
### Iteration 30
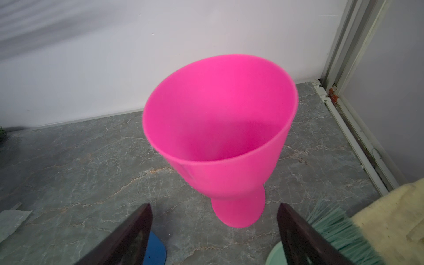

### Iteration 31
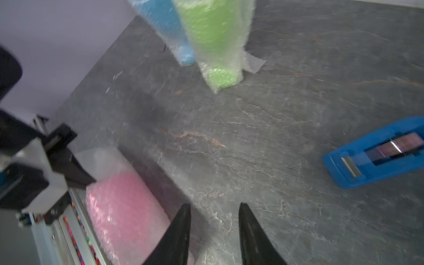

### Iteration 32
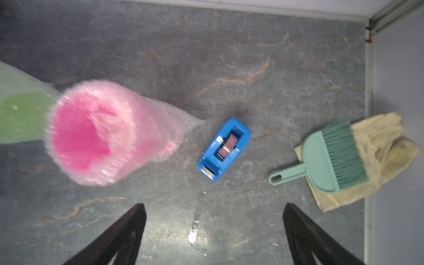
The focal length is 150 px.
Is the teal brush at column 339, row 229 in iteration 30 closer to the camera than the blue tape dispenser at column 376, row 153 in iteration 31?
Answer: yes
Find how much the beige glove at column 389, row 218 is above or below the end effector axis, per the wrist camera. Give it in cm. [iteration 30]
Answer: down by 5.8 cm
